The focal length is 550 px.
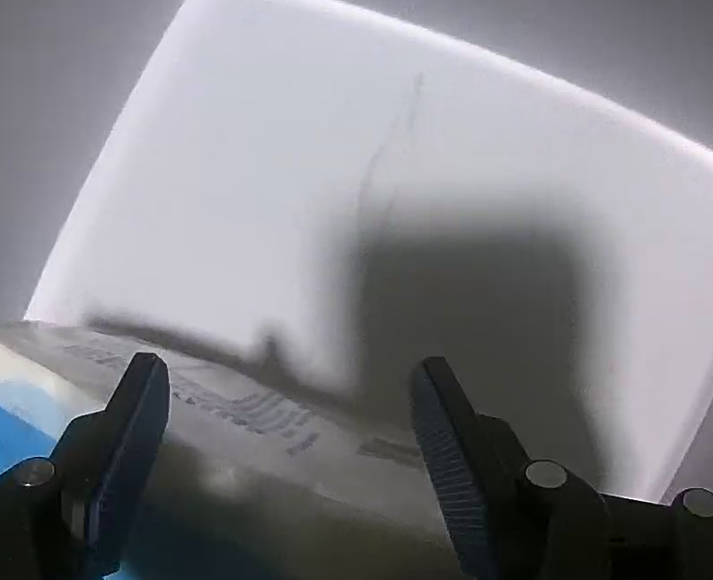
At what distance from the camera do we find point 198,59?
0.219m

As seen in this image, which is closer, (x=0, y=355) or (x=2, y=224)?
(x=0, y=355)

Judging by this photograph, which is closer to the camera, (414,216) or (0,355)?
(0,355)

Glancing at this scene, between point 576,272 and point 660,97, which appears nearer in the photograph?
point 660,97

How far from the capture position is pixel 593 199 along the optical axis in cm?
18.0

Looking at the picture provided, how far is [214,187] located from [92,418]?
0.454 ft

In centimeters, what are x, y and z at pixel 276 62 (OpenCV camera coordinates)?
(-3.2, -9.3, 21.1)

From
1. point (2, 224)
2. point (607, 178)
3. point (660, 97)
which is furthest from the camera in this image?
point (2, 224)

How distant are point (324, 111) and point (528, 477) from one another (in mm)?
163

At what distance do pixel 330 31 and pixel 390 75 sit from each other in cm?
3.3

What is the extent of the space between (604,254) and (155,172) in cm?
18.2

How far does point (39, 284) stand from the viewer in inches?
9.24

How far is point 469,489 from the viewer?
0.279 ft

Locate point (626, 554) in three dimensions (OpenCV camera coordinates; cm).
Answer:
(4.3, 4.2, 7.2)

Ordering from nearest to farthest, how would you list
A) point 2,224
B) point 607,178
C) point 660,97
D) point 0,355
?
1. point 0,355
2. point 660,97
3. point 607,178
4. point 2,224

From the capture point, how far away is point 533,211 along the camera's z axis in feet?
0.607

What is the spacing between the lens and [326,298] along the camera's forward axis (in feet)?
0.657

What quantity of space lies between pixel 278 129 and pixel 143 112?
69mm

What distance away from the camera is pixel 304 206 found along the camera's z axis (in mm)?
204

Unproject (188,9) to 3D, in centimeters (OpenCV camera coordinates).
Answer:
(-7.6, -12.9, 22.3)

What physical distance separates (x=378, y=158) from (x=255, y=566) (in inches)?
5.65

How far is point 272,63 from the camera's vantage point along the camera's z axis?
0.692 ft

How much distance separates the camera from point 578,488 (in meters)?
0.079
